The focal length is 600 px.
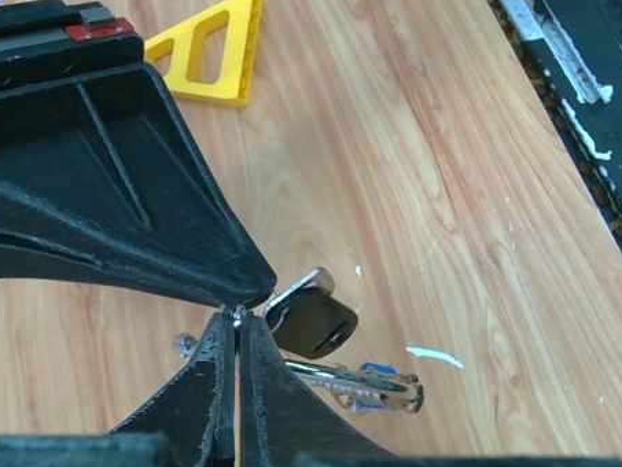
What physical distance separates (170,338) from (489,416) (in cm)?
22.6

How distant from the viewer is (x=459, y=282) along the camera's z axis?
0.359 m

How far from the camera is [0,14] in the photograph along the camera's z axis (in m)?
0.161

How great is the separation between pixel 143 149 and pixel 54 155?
0.025 meters

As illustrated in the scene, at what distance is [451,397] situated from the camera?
342mm

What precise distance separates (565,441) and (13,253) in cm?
28.3

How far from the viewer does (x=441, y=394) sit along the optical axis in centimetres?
34.5

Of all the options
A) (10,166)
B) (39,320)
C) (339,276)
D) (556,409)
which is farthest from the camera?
(39,320)

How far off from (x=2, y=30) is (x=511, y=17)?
1.067 feet

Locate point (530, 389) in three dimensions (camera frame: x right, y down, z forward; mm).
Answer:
(116, 84, 328)

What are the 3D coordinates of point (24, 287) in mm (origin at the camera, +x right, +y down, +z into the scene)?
(-263, 49, 516)

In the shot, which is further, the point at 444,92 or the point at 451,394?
the point at 444,92

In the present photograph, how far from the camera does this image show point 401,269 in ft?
1.232

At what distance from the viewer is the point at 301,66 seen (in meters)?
0.450

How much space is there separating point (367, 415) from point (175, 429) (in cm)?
29.6

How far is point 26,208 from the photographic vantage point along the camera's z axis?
144 mm

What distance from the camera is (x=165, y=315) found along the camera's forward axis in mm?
441

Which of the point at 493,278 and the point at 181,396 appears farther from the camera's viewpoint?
the point at 493,278

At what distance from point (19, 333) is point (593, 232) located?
0.452 meters

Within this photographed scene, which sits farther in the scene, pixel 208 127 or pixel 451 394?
pixel 208 127

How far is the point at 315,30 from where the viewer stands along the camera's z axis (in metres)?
0.455

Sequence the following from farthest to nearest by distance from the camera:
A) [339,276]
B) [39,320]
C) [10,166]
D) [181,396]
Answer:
1. [39,320]
2. [339,276]
3. [10,166]
4. [181,396]

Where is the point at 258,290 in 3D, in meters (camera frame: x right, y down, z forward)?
(-0.014, 0.015, 0.159)
